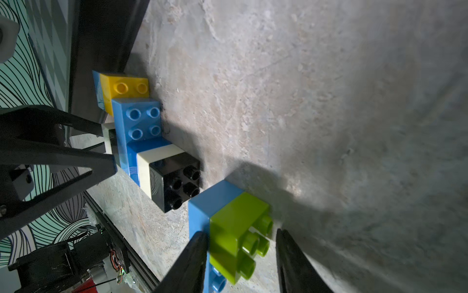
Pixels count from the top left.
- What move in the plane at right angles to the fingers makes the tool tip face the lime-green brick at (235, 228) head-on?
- left by 0.2 centimeters; up by 1.5 centimeters
